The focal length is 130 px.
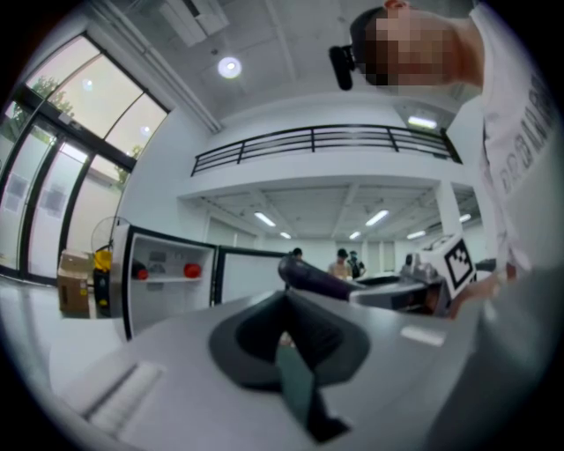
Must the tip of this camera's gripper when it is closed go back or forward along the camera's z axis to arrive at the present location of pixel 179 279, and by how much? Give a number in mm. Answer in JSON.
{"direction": "forward", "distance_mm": 353}

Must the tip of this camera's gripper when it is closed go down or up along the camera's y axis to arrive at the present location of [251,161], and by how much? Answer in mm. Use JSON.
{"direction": "up", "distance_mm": 1342}

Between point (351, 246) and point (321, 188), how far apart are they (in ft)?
15.778

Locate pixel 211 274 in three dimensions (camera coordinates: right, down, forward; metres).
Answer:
(-0.356, 0.245, 0.591)

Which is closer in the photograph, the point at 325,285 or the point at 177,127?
the point at 325,285

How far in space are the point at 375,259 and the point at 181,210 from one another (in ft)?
27.020

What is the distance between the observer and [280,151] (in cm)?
231.6

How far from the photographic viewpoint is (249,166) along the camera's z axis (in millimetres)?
2323

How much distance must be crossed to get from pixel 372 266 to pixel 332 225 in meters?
3.571

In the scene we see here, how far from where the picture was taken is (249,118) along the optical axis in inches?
126.95

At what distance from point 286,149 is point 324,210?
1.950 meters

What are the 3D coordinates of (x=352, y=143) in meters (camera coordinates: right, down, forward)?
(1.311, -1.539, 2.086)

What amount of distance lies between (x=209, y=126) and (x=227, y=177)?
8.573ft

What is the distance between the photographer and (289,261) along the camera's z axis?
189 millimetres

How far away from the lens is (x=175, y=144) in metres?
2.460

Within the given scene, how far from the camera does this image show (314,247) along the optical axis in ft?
20.857

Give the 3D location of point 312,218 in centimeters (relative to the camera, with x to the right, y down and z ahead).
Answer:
(95.7, -23.1, 422.7)

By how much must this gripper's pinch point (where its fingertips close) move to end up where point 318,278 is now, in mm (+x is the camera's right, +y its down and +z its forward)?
(42, 23, 67)

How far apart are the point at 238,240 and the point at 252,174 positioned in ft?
11.583

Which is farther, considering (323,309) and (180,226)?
(180,226)

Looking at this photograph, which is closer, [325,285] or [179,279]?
[325,285]

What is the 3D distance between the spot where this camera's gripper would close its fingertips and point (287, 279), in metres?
0.078

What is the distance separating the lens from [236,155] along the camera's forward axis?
2.684m

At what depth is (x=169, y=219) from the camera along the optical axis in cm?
251.4

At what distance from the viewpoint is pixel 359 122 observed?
2.206m

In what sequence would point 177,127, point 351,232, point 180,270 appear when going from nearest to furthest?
point 180,270, point 177,127, point 351,232

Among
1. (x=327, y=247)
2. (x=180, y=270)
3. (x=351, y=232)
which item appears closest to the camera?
(x=180, y=270)
